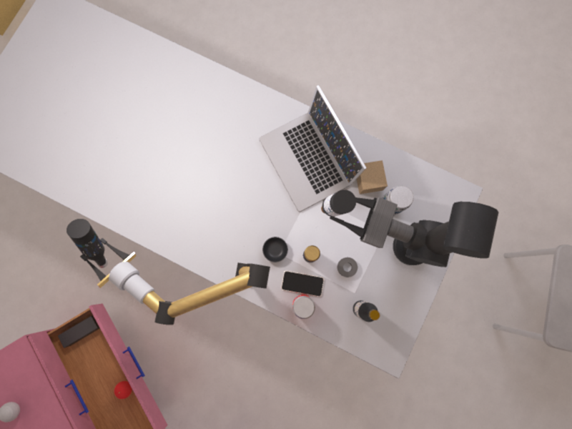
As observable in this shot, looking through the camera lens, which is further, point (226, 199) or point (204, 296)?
point (226, 199)

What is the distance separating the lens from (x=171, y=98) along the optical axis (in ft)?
5.12

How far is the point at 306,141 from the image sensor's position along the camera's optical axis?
151.5 cm

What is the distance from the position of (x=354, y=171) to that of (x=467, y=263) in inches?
46.25

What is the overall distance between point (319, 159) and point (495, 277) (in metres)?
1.32

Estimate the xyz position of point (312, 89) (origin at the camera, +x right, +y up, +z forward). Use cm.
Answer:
(15.4, 72.2, 234.6)

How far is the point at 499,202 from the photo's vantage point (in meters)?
2.24

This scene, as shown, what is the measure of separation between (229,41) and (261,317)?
1590mm

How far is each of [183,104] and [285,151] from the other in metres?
0.44

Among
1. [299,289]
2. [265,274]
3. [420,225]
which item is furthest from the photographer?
[299,289]

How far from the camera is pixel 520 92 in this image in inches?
91.91

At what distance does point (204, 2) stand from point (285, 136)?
1.42 metres

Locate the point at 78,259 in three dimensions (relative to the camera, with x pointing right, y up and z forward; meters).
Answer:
(-1.124, -0.242, 2.208)

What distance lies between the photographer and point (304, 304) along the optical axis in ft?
4.37

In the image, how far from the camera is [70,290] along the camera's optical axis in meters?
2.18

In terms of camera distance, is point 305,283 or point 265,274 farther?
point 305,283

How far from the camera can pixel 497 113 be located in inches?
91.21

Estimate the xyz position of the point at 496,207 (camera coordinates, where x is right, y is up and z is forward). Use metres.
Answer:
(1.154, 0.037, 2.235)

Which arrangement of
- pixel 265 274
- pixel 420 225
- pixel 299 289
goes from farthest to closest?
pixel 299 289
pixel 420 225
pixel 265 274

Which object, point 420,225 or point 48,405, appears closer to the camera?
point 420,225

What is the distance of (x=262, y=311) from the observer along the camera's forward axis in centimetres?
216.0

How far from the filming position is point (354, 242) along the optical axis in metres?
1.47

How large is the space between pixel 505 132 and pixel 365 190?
134.3 cm
